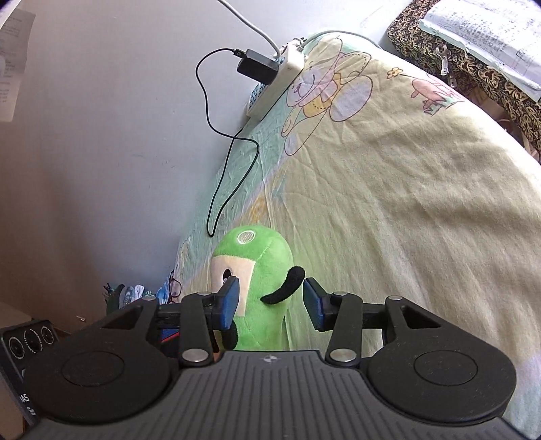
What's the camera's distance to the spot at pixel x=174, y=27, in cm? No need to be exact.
roughly 38 centimetres
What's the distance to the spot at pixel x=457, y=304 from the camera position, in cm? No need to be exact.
roughly 10 centimetres
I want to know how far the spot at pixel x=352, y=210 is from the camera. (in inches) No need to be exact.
roughly 7 inches
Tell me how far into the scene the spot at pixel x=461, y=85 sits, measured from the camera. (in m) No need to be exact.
roughly 0.25 metres
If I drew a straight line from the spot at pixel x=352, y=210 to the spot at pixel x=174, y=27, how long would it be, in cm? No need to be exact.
roughly 51 centimetres
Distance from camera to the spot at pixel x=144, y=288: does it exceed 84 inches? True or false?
false
